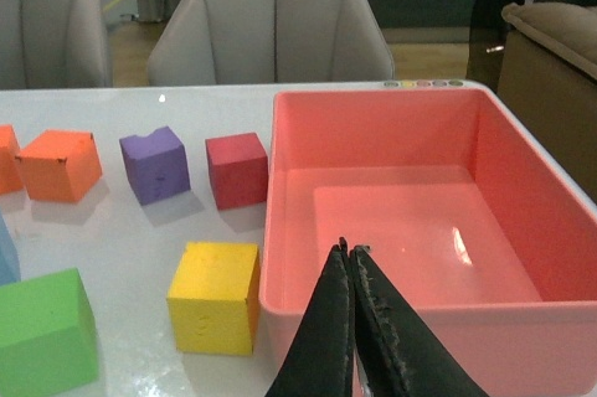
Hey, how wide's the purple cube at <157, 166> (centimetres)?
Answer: 6.7 cm.
